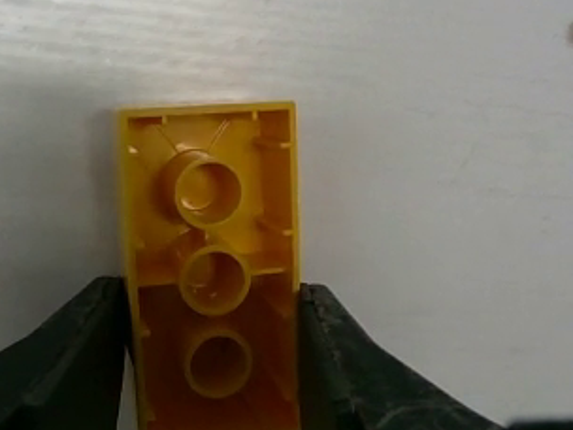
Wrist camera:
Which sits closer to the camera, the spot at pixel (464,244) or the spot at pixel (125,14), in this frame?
spot at pixel (125,14)

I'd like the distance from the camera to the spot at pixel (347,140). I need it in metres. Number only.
0.160

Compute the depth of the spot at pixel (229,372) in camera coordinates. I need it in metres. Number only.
0.139

